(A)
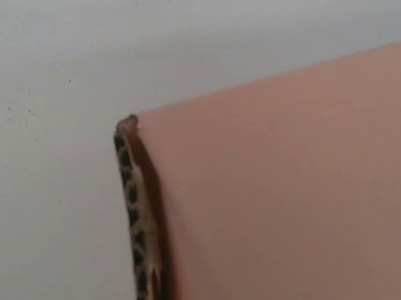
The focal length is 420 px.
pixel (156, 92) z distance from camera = 228mm.
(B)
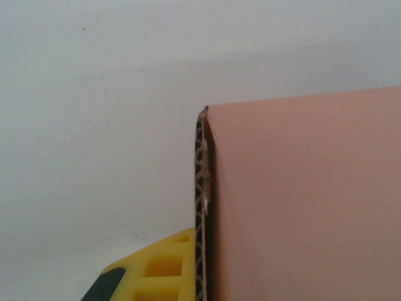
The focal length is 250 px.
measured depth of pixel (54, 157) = 179mm.
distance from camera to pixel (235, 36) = 226mm.
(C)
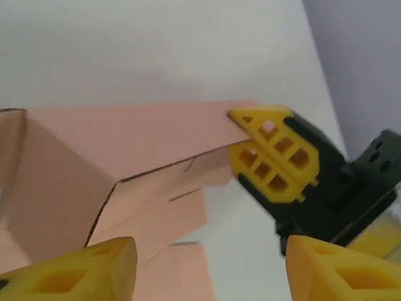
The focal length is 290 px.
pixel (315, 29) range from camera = 567mm.
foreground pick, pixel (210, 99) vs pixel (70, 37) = Pixel (70, 37).
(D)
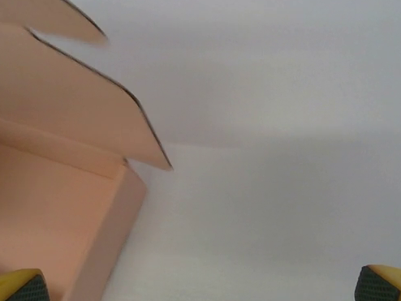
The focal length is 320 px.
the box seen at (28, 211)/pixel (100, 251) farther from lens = The box seen at (28, 211).
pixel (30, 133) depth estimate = 222mm.
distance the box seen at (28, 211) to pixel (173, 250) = 117mm.
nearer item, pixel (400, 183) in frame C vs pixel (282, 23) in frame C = Pixel (400, 183) in frame C.
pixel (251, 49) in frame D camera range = 270mm.
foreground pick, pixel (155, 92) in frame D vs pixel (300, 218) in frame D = Pixel (300, 218) in frame D.
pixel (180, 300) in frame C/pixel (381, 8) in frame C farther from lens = Pixel (381, 8) in frame C.
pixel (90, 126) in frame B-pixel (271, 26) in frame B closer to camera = Pixel (90, 126) in frame B.
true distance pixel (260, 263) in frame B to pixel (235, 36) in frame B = 215mm.
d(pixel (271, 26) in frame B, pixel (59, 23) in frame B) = 194mm.
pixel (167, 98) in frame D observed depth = 262mm.
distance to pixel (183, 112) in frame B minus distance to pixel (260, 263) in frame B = 141mm.
